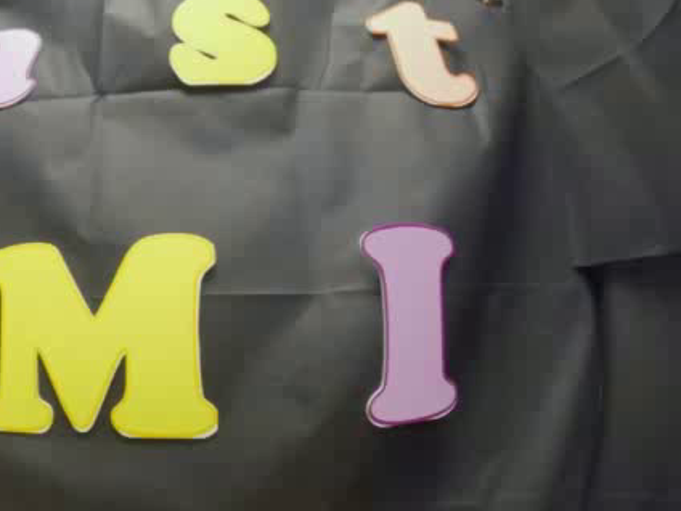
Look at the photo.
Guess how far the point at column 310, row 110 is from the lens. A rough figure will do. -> 89cm
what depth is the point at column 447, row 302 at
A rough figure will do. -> 82cm
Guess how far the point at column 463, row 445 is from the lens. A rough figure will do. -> 77cm
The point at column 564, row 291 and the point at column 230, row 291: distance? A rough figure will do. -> 59cm
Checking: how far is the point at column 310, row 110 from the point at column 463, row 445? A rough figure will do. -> 66cm
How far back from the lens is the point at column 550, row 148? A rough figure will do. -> 102cm
